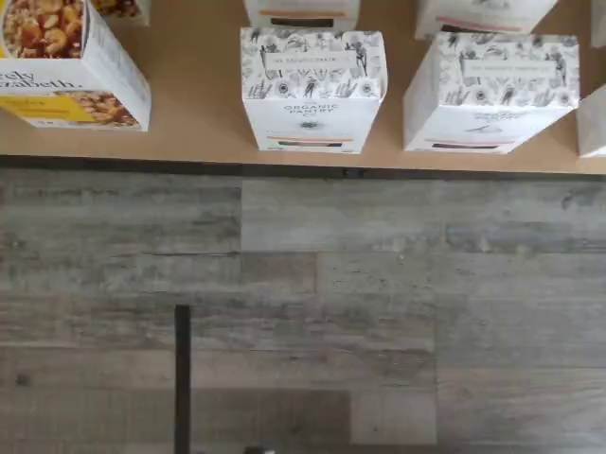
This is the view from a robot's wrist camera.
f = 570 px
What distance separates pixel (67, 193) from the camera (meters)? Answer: Around 0.734 meters.
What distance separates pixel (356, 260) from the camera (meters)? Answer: Around 0.729 meters.
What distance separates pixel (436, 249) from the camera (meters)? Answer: Around 0.731 meters.
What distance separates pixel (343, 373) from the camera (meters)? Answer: Around 0.714 meters.
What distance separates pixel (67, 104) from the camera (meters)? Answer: Around 0.571 meters.
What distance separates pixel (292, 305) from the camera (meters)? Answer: Around 0.722 meters.
